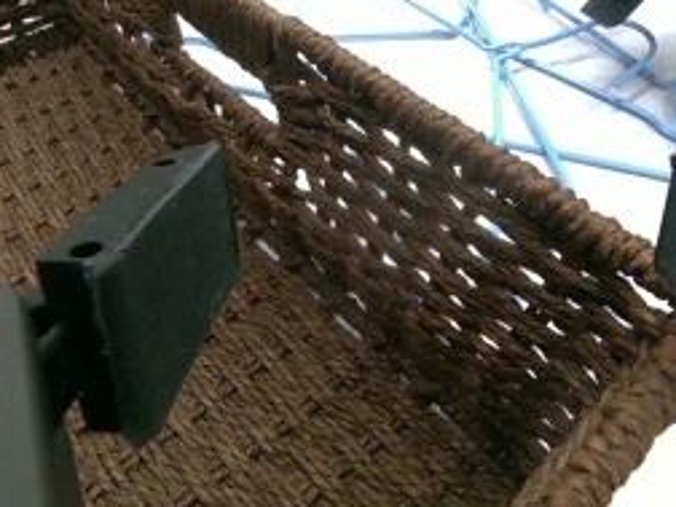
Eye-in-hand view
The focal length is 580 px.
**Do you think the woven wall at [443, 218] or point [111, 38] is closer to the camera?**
woven wall at [443, 218]

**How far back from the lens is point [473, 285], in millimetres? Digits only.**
160

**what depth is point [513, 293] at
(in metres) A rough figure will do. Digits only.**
0.15

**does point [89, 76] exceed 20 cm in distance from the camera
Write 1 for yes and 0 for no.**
1

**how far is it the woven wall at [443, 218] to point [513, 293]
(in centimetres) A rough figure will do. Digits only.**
3

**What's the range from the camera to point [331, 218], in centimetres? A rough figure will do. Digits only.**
21

